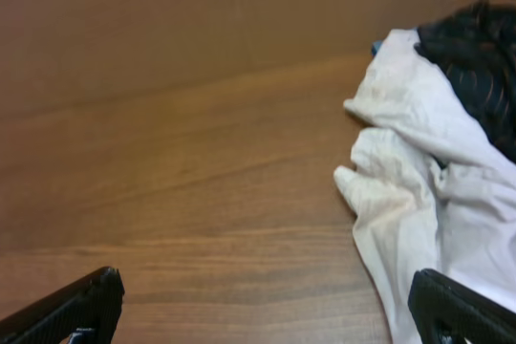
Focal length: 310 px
**Question:** How far must the jaws travel forward to reach the level of the cream garment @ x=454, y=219?
1: 0.12 m
2: 0.28 m
3: 0.18 m
4: 0.44 m
**Answer:** 3

**Question:** Is the cream garment on the left or right of the gripper as seen in the photo?
1: left
2: right
**Answer:** 2

